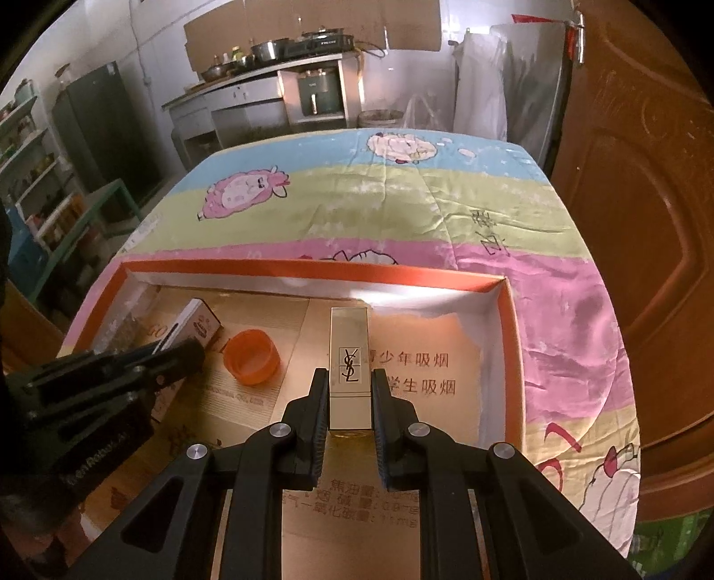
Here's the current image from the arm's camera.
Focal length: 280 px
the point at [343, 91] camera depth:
106.4 cm
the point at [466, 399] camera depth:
12.1 cm
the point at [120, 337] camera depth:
15.1 cm
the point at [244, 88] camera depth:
105.1 cm
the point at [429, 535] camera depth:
4.1 cm
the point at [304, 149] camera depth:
32.8 cm
